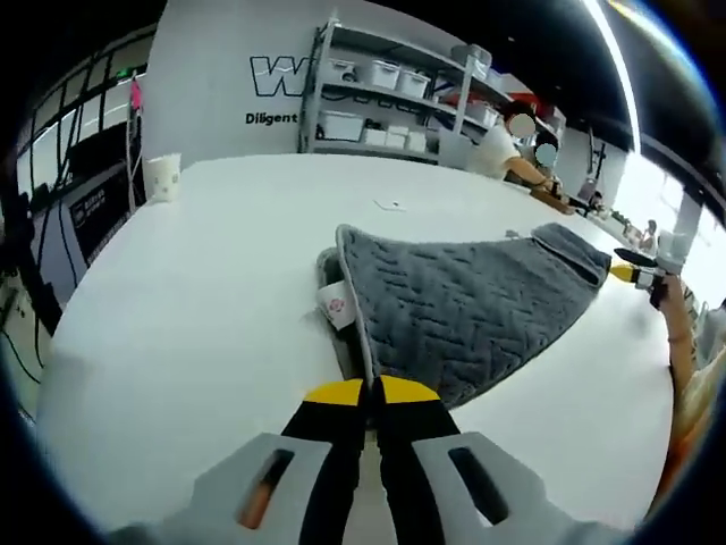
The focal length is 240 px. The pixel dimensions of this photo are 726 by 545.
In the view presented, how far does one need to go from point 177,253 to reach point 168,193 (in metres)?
0.232

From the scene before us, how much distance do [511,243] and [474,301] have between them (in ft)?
0.662

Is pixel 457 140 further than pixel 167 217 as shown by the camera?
Yes

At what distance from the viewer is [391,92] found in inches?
65.22

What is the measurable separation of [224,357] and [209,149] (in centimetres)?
251.7

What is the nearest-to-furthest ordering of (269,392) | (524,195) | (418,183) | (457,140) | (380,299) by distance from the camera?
(269,392)
(380,299)
(418,183)
(524,195)
(457,140)

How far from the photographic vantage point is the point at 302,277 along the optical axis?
0.683 ft

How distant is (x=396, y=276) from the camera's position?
19.7cm

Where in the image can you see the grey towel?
(465, 305)

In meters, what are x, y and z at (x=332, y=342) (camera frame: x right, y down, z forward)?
(-0.023, 0.047, 0.156)

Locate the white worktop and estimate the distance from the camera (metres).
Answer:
(194, 295), 0.164 metres

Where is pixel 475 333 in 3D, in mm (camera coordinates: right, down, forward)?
(79, 44, 158)

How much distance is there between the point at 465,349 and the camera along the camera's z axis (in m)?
0.145

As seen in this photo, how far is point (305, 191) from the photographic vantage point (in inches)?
16.27

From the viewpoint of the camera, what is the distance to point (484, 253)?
27.4cm

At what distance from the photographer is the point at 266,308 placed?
17.1cm

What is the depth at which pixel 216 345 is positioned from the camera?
5.23 inches

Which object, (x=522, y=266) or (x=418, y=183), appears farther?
(x=418, y=183)

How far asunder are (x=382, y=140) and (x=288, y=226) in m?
2.344
